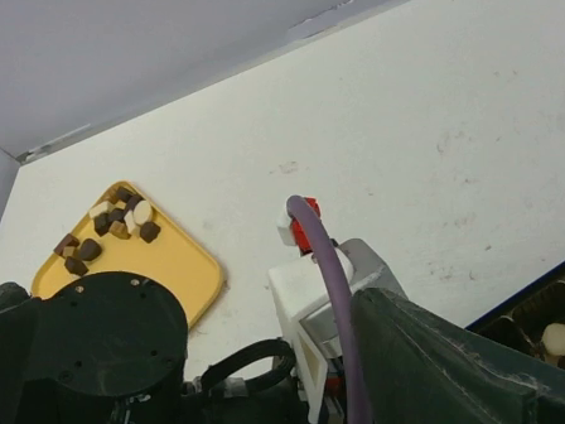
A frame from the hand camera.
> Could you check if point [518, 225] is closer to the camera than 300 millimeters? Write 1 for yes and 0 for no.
0
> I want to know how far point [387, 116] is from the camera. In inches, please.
roughly 24.8 inches
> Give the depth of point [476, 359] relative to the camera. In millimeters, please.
roughly 96 millimeters
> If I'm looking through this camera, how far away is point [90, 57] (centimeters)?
roughly 85.3 centimeters
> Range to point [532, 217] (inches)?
roughly 19.4 inches
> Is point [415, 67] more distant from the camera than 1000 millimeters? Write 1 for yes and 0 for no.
0
